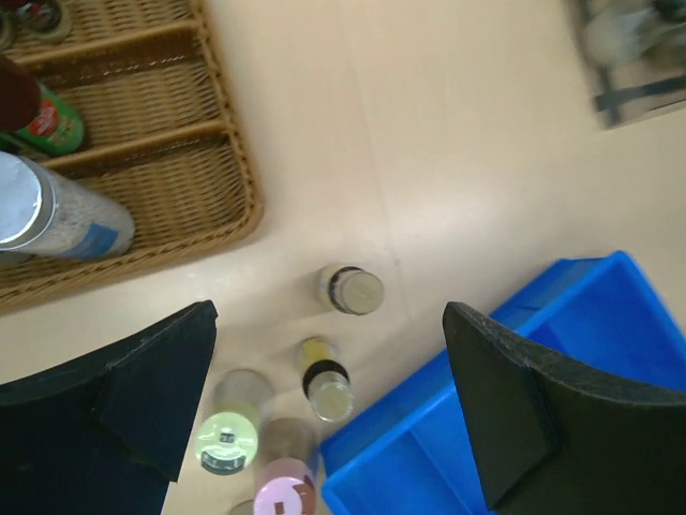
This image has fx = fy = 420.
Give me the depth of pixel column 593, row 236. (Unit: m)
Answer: 0.464 m
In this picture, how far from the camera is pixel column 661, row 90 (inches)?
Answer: 18.8 in
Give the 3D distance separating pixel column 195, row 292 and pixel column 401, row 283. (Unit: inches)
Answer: 8.1 in
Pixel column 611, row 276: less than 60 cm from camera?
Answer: yes
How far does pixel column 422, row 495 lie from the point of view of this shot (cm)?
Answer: 43.1 cm
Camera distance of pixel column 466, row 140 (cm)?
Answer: 44.7 cm
